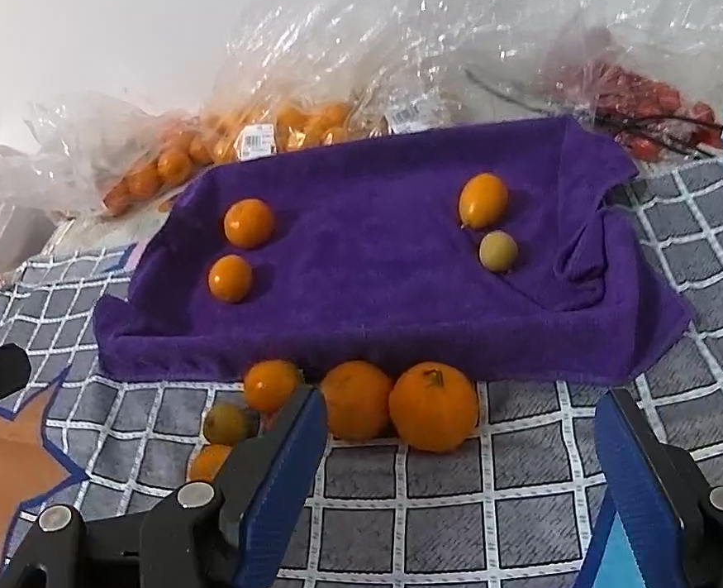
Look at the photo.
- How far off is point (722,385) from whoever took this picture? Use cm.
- approx. 20.6 centimeters
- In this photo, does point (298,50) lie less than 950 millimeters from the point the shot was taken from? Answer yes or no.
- yes
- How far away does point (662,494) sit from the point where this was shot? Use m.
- approx. 0.069 meters
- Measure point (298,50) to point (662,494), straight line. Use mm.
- approx. 480 millimeters
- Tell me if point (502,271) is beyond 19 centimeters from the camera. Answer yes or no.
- yes
